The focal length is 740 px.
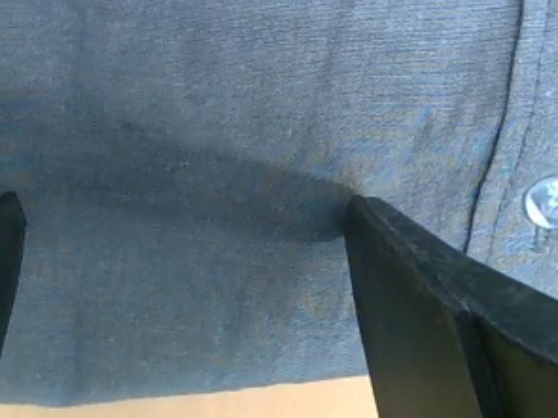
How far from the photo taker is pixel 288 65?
146mm

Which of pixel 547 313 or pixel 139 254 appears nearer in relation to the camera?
pixel 547 313

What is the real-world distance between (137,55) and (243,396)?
107mm

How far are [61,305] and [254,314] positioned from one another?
0.04 meters

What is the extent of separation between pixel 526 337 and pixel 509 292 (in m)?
0.02

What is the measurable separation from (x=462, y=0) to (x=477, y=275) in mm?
71

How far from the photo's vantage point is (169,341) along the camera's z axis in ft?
0.57

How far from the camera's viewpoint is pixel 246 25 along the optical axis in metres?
0.14

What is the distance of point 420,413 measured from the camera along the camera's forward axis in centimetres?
10.8

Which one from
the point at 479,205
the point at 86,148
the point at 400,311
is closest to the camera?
the point at 400,311

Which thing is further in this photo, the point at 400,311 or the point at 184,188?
the point at 184,188

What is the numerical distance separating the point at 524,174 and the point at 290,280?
0.06 meters

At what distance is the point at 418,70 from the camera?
154 mm

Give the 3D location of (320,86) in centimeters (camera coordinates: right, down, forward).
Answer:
(0.8, -2.5, 15.0)

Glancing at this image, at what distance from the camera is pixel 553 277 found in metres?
0.18

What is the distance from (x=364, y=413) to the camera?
22.8 cm

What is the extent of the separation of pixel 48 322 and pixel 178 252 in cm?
3.2

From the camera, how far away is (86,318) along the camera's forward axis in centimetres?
16.4

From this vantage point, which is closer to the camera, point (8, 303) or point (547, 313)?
point (547, 313)

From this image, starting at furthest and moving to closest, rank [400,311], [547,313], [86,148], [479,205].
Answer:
[479,205] → [86,148] → [400,311] → [547,313]

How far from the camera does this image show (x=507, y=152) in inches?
6.52

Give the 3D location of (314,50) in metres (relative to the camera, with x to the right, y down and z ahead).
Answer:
(0.007, -0.032, 0.146)

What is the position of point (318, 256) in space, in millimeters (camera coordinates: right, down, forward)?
(9, 10, 171)
